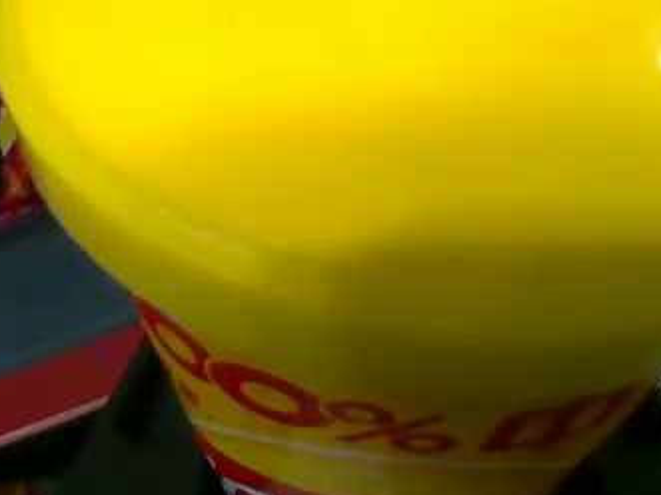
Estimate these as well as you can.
Pixel (56, 296) and pixel (26, 220): which one is nearer to the camera?
The closer one is pixel (56, 296).

between pixel (104, 326) and pixel (8, 292) which is further from camera
Pixel (8, 292), by depth.

Can you tell how far pixel (134, 470) is from the camera?
Depth: 7.6 cm.

Check whether pixel (148, 456) lies at a greater depth than pixel (84, 382).
No

